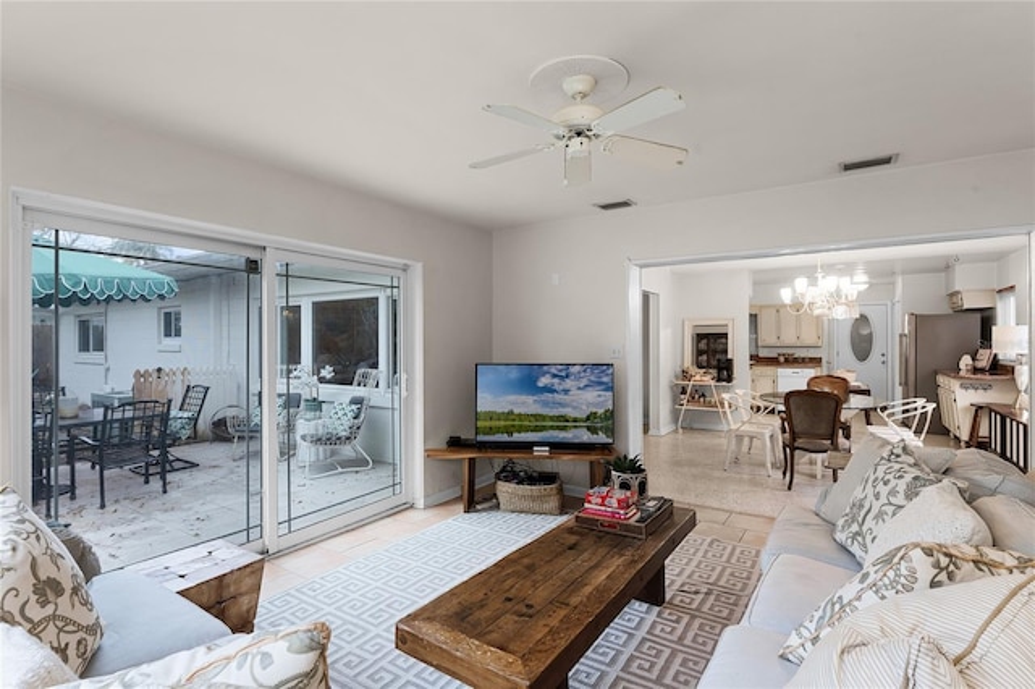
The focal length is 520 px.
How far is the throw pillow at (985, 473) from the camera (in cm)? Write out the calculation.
Edge pixels: (945, 471), (1034, 482)
Physical size ≈ 37.4 cm
Size in the image = √((1034 − 945)² + (482 − 471)²) = 90 px
Depth = focal length × physical size / size in the image = 520 × 37.4 / 90 = 216.1 cm
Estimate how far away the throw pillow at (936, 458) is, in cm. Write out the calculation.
Edge pixels: (912, 452), (956, 456)
Physical size ≈ 19.3 cm
Size in the image = √((956 − 912)² + (456 − 452)²) = 44 px
Depth = focal length × physical size / size in the image = 520 × 19.3 / 44 = 228.1 cm
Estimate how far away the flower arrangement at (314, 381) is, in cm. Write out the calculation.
Edge pixels: (289, 375), (334, 375)
Physical size ≈ 31.9 cm
Size in the image = 334 − 289 = 45 px
Depth = focal length × physical size / size in the image = 520 × 31.9 / 45 = 368.6 cm
